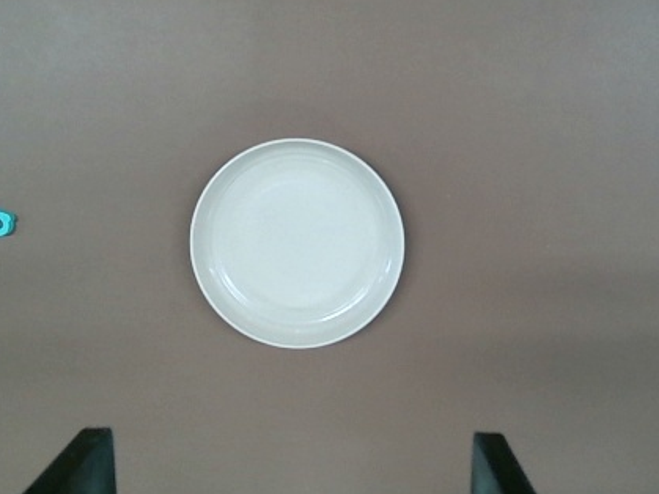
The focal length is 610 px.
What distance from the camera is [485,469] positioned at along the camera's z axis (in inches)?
5.28

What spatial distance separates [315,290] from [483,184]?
0.619ft

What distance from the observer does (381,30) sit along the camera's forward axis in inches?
21.48

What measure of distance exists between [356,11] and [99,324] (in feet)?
1.285

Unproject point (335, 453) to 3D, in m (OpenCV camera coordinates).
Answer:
(0.006, 0.210, 0.628)

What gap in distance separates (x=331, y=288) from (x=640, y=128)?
0.326m

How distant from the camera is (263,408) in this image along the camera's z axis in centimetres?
62.2

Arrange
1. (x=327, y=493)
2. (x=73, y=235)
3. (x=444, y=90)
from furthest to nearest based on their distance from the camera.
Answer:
(x=327, y=493) → (x=73, y=235) → (x=444, y=90)

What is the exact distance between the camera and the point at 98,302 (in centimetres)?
60.8

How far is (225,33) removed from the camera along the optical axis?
0.552 m

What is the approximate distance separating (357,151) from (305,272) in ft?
0.412

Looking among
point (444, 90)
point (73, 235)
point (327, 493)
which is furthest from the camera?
point (327, 493)

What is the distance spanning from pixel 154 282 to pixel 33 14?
0.897 feet

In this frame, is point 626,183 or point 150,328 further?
point 150,328

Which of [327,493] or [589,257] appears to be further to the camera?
[327,493]

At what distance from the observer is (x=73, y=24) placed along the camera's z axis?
21.89 inches

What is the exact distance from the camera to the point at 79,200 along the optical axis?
58.8 cm

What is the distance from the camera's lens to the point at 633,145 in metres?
0.556

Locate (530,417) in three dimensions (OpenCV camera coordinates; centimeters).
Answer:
(20.2, 17.1, 61.1)

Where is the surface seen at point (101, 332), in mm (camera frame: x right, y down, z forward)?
(-228, 85, 614)

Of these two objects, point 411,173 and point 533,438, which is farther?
point 533,438

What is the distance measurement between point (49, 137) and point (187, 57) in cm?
15.5

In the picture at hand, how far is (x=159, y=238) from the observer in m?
0.592
